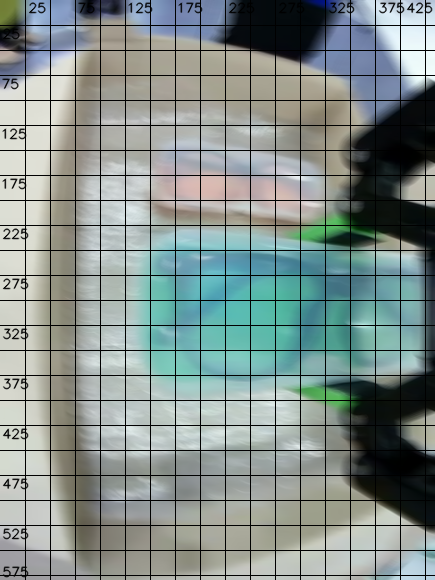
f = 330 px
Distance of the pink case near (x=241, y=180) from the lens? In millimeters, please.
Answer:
272
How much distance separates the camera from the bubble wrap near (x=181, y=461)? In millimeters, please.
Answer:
226
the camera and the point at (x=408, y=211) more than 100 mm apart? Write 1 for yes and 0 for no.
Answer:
0
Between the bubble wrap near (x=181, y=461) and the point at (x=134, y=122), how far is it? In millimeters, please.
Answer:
298
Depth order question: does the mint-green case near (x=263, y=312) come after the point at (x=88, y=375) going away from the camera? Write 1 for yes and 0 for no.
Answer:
0
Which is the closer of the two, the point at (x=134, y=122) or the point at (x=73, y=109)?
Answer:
point at (x=73, y=109)
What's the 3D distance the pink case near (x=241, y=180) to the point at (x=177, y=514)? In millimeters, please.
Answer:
269
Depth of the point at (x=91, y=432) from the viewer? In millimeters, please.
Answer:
202
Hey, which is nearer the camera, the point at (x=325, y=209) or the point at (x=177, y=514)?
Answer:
point at (x=177, y=514)
